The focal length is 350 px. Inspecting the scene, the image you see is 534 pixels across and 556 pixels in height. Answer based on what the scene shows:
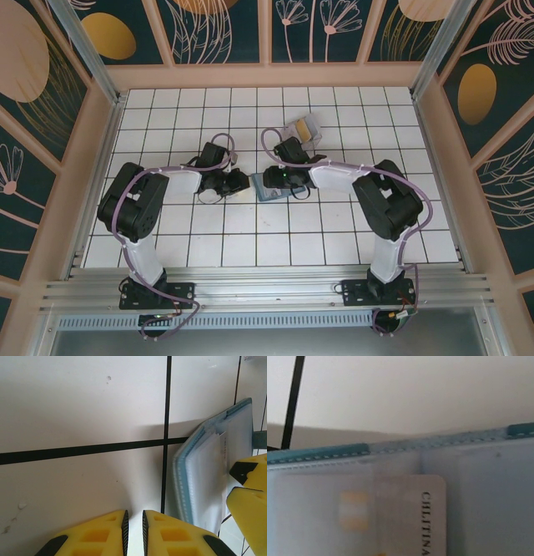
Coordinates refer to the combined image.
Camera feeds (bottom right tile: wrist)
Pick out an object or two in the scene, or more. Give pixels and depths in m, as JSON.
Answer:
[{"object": "silvery card", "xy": [397, 555], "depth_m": 0.096}]

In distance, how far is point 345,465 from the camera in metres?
0.102

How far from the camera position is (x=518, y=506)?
95 millimetres

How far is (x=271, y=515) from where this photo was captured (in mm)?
106

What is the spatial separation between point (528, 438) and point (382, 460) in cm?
4.0

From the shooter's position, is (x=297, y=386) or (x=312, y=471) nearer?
(x=312, y=471)

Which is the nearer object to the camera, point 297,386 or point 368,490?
point 368,490

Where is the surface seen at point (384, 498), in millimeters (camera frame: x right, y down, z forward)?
(-5, 12, 98)

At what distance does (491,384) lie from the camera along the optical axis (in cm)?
10.6

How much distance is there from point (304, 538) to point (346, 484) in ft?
0.070

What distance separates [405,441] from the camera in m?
0.110

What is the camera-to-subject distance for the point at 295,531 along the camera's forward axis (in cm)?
10.4

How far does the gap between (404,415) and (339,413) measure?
0.023m

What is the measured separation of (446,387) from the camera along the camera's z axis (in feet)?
0.359

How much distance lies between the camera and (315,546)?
10.2 cm

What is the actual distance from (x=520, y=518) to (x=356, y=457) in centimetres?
4.9

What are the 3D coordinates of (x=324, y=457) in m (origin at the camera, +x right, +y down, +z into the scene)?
(-0.023, 0.000, 0.105)
